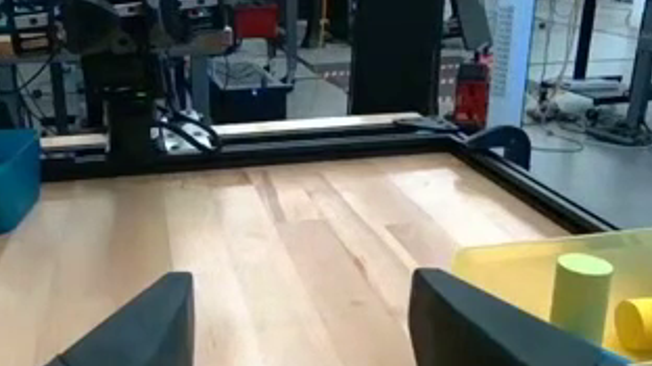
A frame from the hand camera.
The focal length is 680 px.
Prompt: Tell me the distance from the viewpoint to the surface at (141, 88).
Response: 713 millimeters.

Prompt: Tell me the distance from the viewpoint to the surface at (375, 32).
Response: 3245 millimeters.

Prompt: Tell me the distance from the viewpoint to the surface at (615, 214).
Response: 3074 millimeters.

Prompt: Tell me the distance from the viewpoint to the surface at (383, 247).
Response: 563 millimeters.

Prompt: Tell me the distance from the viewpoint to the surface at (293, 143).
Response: 816 millimeters.

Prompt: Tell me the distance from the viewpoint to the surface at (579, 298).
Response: 406 millimeters.

